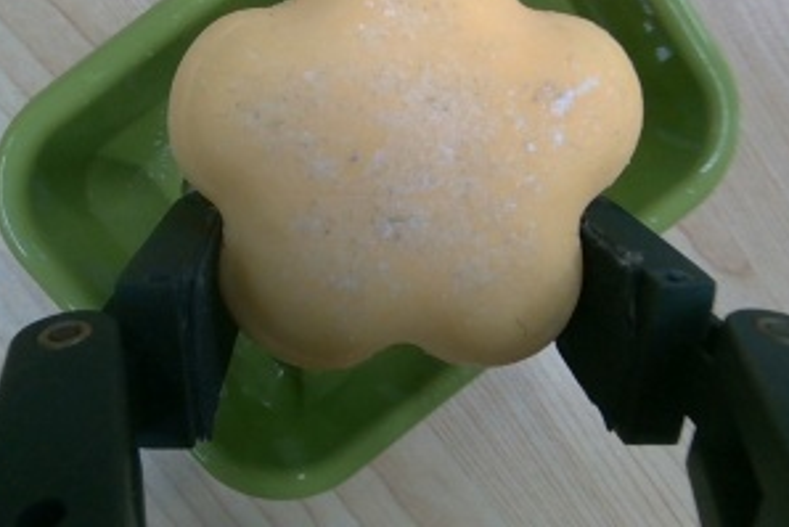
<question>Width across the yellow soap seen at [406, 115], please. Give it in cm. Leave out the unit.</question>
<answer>5.9</answer>
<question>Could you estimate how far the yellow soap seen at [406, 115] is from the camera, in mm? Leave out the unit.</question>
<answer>69</answer>
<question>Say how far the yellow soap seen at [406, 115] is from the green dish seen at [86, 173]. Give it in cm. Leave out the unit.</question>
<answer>7.7</answer>
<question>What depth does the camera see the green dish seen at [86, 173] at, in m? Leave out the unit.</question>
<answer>0.116</answer>
